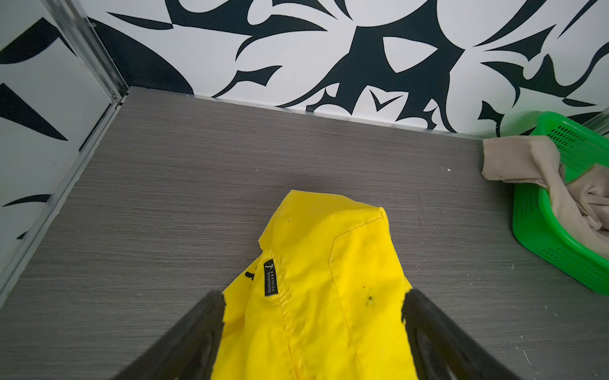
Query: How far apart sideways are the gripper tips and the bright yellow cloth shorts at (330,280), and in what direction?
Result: Right by 21 millimeters.
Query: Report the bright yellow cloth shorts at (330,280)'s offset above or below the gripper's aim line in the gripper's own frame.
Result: Down by 97 millimeters.
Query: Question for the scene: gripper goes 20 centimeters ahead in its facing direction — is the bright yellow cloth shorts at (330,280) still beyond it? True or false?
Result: False.
